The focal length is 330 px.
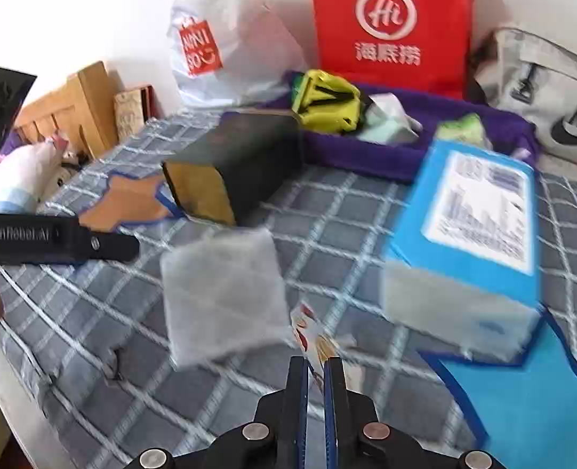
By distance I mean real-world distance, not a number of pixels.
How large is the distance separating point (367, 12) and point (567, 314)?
1.472 feet

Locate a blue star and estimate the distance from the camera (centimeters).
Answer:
(538, 411), 12.4 centimeters

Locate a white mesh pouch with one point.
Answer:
(224, 304)

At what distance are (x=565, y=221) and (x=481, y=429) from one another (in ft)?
0.78

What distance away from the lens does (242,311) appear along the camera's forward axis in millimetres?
213

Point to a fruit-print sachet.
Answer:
(315,339)

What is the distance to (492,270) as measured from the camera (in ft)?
0.47

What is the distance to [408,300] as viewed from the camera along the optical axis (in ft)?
0.56

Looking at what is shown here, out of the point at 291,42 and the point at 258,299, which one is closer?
the point at 258,299

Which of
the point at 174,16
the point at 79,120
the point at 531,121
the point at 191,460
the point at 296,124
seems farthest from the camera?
the point at 79,120

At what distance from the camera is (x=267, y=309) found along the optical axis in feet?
0.70

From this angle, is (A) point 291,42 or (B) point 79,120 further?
(B) point 79,120

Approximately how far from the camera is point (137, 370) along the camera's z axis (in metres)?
0.19

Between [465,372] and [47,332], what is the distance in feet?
1.05

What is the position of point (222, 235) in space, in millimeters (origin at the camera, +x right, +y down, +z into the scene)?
(-56, 0, 278)

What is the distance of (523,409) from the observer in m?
0.13

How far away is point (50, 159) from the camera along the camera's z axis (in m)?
0.89

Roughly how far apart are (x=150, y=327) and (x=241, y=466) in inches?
7.05

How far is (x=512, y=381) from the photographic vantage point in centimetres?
14.3

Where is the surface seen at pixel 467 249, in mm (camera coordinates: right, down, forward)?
(94, 5, 155)
